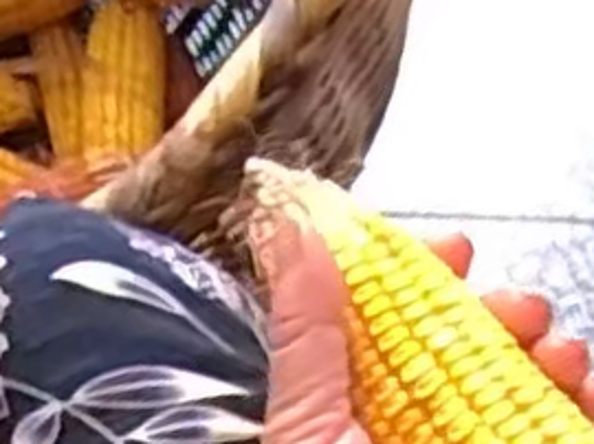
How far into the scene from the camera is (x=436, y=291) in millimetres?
360

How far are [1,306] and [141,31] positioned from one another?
1.489 feet

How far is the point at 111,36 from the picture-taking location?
0.832 m

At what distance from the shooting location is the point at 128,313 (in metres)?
0.402

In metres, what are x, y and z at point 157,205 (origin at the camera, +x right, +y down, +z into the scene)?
(-0.048, -0.006, 0.495)

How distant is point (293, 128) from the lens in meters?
0.544

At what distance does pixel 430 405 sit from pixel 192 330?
0.272 ft

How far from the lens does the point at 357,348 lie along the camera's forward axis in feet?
1.167

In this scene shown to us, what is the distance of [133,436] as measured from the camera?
385mm

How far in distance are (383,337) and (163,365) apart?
0.072m

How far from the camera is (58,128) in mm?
842

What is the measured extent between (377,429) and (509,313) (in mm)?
46

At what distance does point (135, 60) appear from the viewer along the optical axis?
819 mm

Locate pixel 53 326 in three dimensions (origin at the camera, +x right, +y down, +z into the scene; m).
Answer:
(-0.068, 0.029, 0.397)

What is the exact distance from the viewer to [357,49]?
56.6 cm

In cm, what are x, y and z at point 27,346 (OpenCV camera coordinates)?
(-7.5, 3.4, 39.6)
